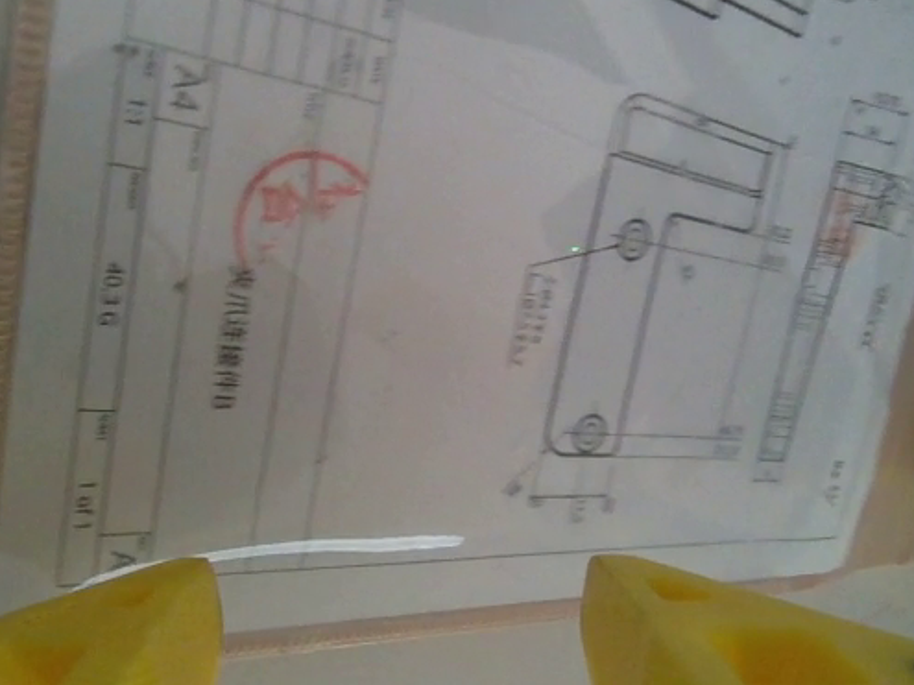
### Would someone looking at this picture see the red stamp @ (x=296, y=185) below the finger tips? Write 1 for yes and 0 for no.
0

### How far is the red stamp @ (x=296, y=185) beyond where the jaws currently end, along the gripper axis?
approx. 4.3 centimetres

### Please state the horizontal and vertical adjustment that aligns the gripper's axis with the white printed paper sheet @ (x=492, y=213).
right: 1.7 centimetres / up: 3.2 centimetres

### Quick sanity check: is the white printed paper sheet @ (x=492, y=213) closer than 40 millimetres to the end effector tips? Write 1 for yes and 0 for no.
0

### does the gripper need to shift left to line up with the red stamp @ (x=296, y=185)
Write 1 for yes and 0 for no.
1

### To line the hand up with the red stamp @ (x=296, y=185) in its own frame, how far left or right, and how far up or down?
left: 1.6 centimetres / up: 4.2 centimetres

